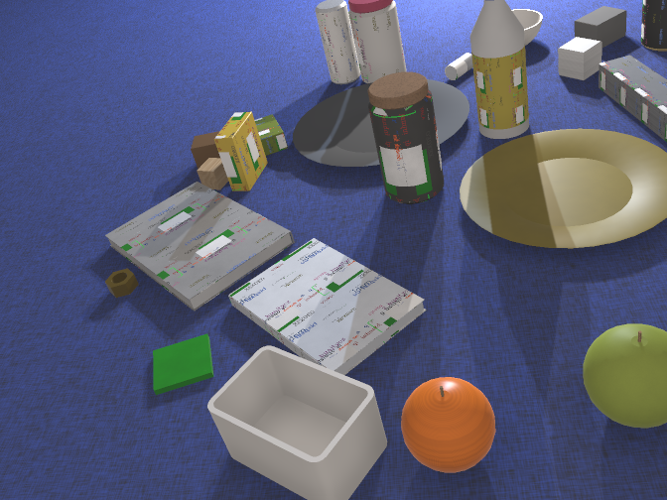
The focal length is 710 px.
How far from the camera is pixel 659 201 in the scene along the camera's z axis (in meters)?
0.780

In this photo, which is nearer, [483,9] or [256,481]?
[256,481]

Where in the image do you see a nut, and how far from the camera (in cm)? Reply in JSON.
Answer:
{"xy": [121, 283], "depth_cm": 86.9}

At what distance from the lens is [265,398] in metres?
0.668

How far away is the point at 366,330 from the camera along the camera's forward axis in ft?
2.342

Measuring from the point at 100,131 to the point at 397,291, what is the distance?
30.63 inches

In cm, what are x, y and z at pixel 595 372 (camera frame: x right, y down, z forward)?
(20.6, 9.7, 55.9)

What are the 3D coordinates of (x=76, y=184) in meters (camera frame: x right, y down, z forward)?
(-0.413, -0.106, 1.148)

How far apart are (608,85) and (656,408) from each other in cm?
60.1

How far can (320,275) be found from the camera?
80.1 centimetres

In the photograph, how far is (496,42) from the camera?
89.7 cm

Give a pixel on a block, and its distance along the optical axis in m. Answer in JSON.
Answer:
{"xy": [602, 25], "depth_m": 1.112}

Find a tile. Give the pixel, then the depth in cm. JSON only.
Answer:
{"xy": [182, 364], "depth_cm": 74.5}

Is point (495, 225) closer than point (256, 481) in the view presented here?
No

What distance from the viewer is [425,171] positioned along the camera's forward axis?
868 millimetres

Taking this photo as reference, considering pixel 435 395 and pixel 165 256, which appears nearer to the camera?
pixel 435 395

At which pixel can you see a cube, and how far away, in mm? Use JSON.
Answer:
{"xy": [580, 58], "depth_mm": 1045}

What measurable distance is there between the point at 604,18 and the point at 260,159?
590 mm

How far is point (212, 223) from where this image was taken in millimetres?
930

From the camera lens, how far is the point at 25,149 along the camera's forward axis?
1305 millimetres

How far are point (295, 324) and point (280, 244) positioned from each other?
0.160 meters
